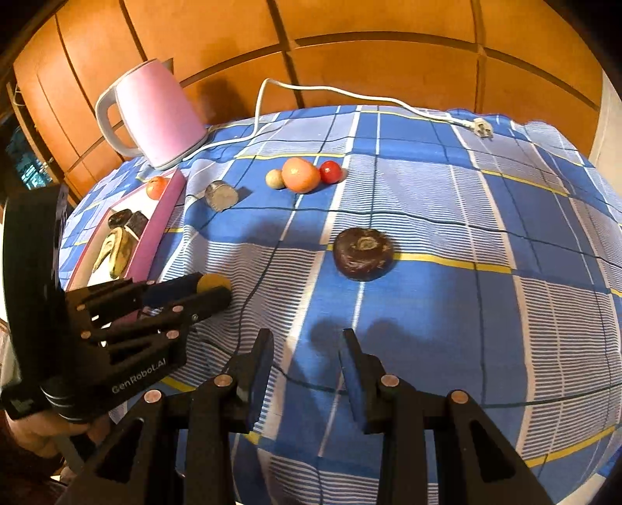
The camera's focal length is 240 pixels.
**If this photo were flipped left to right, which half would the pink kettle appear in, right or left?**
right

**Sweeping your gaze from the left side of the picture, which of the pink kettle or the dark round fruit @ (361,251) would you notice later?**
the dark round fruit

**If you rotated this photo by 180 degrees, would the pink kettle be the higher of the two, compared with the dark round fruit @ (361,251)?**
no

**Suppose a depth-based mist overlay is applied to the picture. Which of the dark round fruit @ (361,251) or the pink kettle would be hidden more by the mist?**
the pink kettle

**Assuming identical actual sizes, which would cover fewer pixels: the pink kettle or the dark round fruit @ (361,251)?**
the pink kettle

